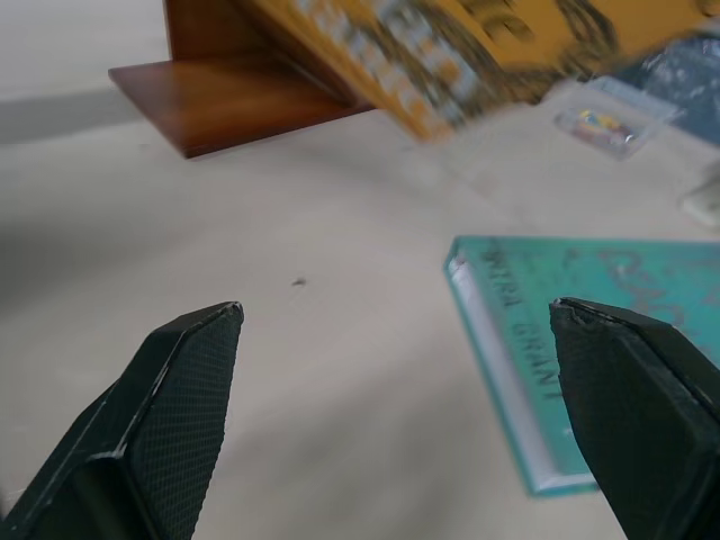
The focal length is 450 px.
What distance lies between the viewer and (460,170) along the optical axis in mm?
426

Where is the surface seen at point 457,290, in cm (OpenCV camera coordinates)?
(7.8, 1.7, 31.9)

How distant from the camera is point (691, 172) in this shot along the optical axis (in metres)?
0.51

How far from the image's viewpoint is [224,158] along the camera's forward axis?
1.262 feet

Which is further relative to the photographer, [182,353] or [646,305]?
[646,305]

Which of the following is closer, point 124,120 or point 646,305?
point 646,305

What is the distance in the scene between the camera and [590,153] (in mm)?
500

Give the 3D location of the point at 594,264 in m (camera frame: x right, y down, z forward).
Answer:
(0.179, -0.002, 0.318)

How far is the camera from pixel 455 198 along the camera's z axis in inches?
15.43

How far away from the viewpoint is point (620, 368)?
0.238 ft

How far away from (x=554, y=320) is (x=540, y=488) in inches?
6.70

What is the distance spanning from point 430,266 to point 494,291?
0.197 ft

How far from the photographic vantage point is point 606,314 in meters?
0.08

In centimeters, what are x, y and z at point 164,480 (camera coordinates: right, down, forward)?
(-2.7, 3.1, 6.3)

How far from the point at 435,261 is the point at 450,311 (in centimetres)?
4.7

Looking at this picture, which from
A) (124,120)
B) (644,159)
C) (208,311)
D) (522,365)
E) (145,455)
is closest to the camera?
(145,455)

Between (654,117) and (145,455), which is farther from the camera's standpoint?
(654,117)

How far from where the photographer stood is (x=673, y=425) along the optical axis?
6.0cm

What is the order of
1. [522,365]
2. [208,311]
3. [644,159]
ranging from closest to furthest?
1. [208,311]
2. [522,365]
3. [644,159]

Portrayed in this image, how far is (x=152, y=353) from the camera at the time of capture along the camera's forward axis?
0.07m

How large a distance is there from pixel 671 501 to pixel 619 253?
1.041 feet

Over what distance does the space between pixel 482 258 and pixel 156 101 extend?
0.34m

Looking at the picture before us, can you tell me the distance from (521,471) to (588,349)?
0.588ft
